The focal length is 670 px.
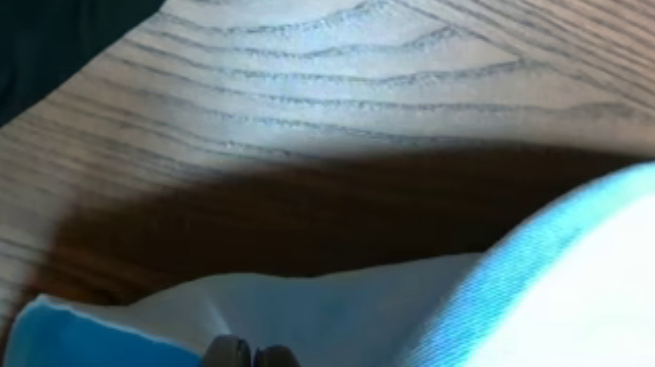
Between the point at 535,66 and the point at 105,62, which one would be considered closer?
the point at 105,62

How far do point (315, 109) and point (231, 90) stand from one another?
32mm

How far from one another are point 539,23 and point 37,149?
7.57 inches

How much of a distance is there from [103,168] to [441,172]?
0.419 feet

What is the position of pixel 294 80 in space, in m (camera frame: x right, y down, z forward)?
(-0.012, -0.037, 0.239)

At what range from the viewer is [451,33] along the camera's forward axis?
0.825 feet

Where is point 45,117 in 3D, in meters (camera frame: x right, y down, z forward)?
(-0.097, -0.023, 0.218)

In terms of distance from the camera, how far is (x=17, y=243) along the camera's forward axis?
225 mm

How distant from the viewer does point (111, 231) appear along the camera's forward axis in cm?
23.3

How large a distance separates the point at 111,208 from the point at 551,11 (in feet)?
0.60

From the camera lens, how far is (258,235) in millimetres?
249

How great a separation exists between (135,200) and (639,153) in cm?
20.4

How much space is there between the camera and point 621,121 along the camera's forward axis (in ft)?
0.92

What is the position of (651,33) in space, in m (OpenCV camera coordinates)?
(0.129, -0.060, 0.274)

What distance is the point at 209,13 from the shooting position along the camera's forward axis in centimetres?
22.5

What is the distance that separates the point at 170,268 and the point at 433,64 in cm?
12.4

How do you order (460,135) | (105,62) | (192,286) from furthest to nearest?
(460,135) → (192,286) → (105,62)

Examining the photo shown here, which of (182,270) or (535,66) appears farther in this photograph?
(535,66)

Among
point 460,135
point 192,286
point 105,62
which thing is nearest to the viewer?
point 105,62

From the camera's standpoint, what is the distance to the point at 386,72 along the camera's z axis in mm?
248

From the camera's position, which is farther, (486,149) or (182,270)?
(486,149)

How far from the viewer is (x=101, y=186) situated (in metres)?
0.23

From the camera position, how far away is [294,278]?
9.73 inches
